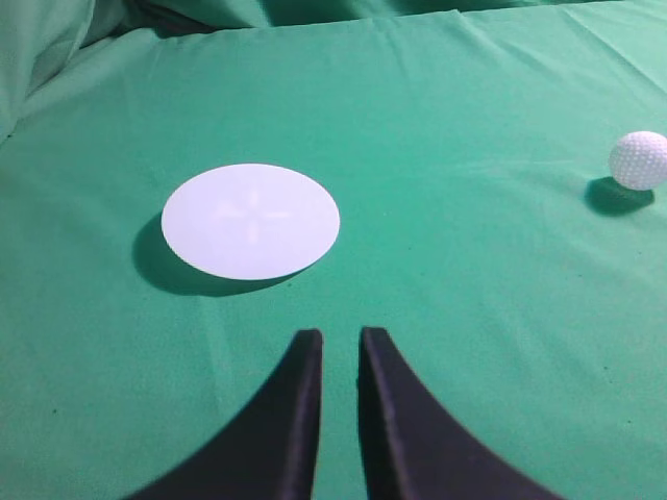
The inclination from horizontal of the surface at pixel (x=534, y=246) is 0 degrees.
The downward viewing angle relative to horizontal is 42 degrees.
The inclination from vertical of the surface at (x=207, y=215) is 81 degrees.
